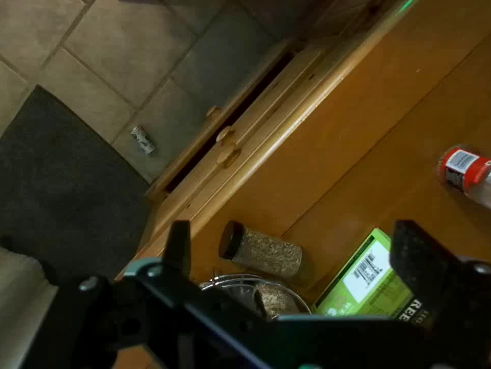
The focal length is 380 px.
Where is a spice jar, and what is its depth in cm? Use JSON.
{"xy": [252, 249], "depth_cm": 41.8}
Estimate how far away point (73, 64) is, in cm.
123.7
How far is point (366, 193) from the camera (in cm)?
44.2
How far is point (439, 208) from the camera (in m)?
0.455
